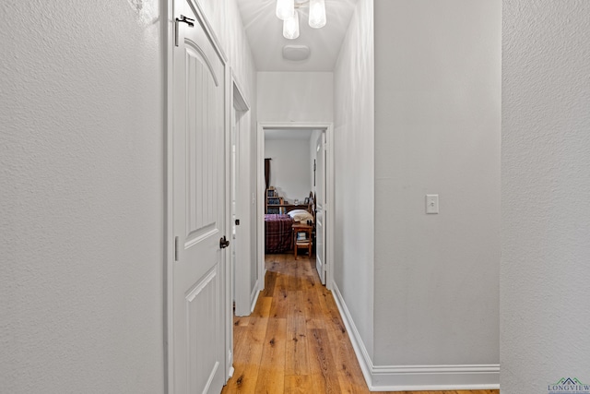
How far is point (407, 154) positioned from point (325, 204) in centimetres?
215

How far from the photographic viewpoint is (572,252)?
68 cm

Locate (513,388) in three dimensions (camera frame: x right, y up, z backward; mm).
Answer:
(567, -499, -869)

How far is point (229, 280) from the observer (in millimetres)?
2129

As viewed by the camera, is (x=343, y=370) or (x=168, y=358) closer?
(x=168, y=358)

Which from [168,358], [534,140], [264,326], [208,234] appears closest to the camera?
[534,140]

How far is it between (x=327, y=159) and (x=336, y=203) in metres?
0.57

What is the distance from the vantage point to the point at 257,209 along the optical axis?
371 cm

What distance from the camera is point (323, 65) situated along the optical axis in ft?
12.0

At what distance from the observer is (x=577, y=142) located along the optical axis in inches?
26.1

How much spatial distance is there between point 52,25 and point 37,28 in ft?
0.13

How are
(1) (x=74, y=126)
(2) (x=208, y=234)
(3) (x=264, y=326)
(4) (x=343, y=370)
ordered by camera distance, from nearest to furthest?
(1) (x=74, y=126) < (2) (x=208, y=234) < (4) (x=343, y=370) < (3) (x=264, y=326)

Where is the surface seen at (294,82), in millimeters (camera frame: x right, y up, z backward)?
(-5, 1302, -3805)

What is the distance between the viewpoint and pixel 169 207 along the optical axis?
1.14m

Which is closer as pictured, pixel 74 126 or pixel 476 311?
pixel 74 126

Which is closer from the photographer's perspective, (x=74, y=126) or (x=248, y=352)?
(x=74, y=126)

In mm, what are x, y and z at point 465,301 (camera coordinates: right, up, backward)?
(1000, -613, -1965)

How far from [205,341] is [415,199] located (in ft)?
4.49

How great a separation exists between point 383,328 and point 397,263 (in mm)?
387

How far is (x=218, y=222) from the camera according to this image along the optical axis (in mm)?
1886

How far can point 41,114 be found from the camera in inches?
22.8

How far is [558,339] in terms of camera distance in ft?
2.35

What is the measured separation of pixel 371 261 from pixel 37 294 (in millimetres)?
1695
